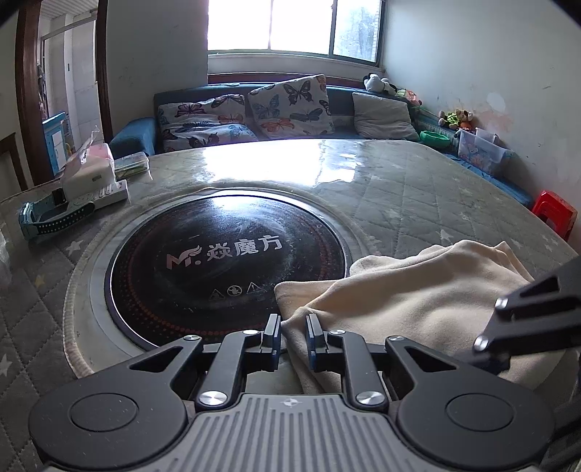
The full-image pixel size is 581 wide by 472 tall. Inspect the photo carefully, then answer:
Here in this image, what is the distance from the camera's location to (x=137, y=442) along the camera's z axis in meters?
0.038

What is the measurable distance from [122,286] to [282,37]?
118.31 inches

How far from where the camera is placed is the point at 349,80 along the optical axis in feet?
7.284

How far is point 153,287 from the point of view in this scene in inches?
8.16

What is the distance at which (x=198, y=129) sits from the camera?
1468mm

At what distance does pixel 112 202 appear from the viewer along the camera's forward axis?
0.304 metres

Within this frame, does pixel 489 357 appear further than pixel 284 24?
No

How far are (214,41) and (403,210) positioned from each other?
2.760 metres

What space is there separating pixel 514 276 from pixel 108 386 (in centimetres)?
30.8

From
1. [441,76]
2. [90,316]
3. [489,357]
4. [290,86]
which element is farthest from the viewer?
[441,76]

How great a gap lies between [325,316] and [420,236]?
0.593 ft

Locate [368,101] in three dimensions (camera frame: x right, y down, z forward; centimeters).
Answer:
(63.9, -129.7, 193.6)

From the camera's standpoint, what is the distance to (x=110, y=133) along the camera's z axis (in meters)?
1.532

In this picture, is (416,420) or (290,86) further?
(290,86)

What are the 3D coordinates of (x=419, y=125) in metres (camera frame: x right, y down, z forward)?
(1.210, -1.240, 2.134)

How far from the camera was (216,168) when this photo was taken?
0.405 m

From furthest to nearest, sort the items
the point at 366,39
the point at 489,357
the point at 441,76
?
the point at 366,39 > the point at 441,76 > the point at 489,357

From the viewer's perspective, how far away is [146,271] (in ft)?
0.723

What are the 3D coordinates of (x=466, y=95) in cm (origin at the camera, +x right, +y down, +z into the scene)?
(155.4, -143.3, 171.6)

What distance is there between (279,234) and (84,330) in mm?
207

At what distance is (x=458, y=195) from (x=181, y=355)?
0.474 metres

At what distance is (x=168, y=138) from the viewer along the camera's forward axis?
1419mm

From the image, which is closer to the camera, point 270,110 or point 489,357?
point 489,357
